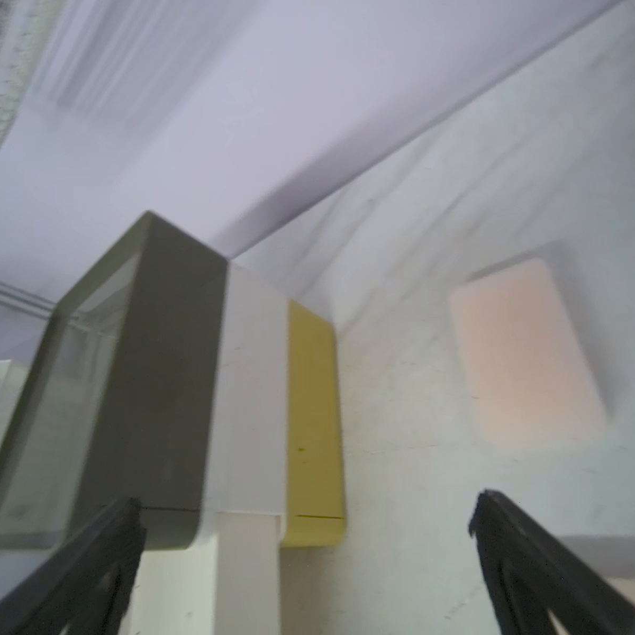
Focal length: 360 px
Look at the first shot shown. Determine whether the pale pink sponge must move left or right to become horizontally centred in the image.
Left
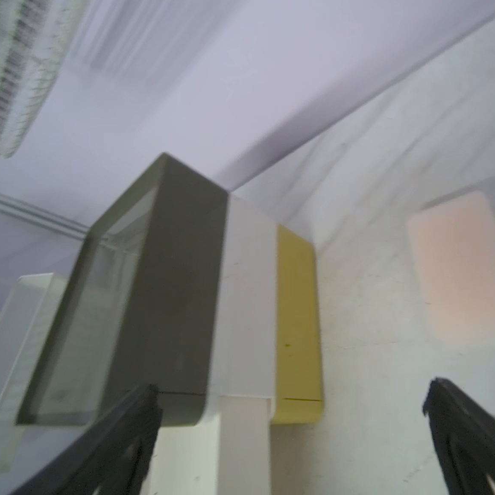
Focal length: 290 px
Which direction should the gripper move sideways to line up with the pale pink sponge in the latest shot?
Right
